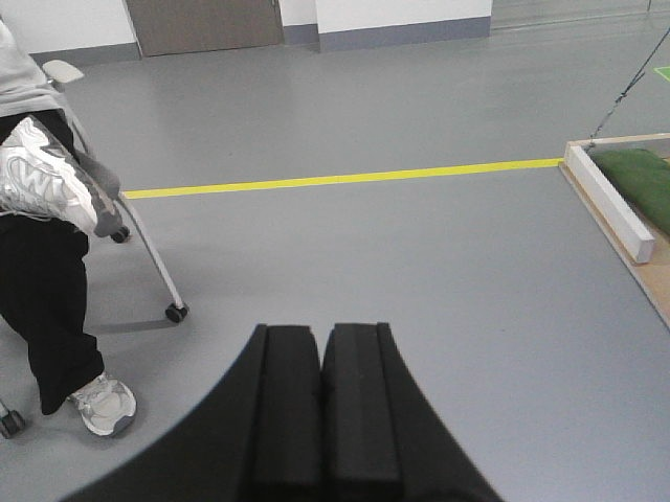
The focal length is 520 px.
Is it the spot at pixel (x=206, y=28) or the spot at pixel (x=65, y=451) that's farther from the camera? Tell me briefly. It's the spot at pixel (x=206, y=28).
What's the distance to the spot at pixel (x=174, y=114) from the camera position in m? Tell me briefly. It's 2.58 meters away.
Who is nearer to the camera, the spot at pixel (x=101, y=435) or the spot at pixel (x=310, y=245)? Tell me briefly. Going with the spot at pixel (x=101, y=435).
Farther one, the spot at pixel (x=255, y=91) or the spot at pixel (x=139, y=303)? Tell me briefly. The farther one is the spot at pixel (x=255, y=91).
